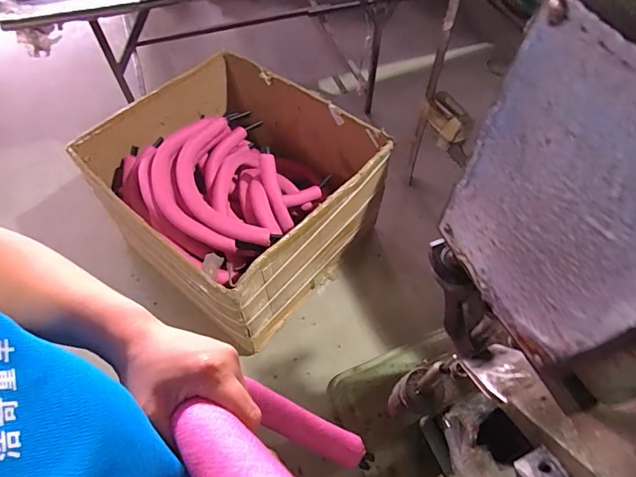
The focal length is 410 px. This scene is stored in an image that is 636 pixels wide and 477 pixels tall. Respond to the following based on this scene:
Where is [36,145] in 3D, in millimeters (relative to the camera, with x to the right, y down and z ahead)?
(-1078, -354, 1580)

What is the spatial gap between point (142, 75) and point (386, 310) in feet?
4.841

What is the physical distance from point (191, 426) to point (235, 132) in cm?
119.5

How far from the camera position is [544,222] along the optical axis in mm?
137

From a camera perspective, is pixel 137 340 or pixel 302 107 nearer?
pixel 137 340

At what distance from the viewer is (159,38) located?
1836 millimetres

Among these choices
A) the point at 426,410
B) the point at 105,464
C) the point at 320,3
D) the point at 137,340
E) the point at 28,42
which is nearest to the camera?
the point at 105,464

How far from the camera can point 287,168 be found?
1.590 metres

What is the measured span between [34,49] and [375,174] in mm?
1009

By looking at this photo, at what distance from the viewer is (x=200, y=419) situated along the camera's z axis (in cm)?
27.3

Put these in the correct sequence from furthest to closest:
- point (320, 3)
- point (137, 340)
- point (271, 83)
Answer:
1. point (320, 3)
2. point (271, 83)
3. point (137, 340)

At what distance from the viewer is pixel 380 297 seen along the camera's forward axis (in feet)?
5.002

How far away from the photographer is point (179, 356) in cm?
30.1

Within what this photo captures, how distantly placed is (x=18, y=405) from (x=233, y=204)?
1.129 metres

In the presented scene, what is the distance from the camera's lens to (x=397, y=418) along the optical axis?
1.164m

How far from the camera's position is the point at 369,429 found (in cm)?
120.0

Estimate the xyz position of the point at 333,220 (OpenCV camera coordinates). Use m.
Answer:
(0.045, -0.052, 1.222)

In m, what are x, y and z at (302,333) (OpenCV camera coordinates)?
(-0.055, 0.329, 1.434)

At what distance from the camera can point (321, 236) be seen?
1.222 m

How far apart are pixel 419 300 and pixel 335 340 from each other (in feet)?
1.096

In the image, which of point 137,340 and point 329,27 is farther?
point 329,27

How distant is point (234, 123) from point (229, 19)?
86.7 cm
